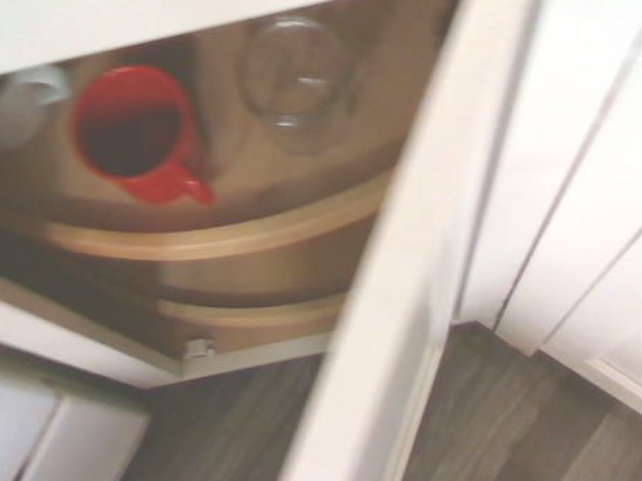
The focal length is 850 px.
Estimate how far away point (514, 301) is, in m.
0.888
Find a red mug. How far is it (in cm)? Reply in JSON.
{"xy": [133, 120], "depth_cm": 68.8}
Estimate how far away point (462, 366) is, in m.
1.069
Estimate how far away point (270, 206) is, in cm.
68.4
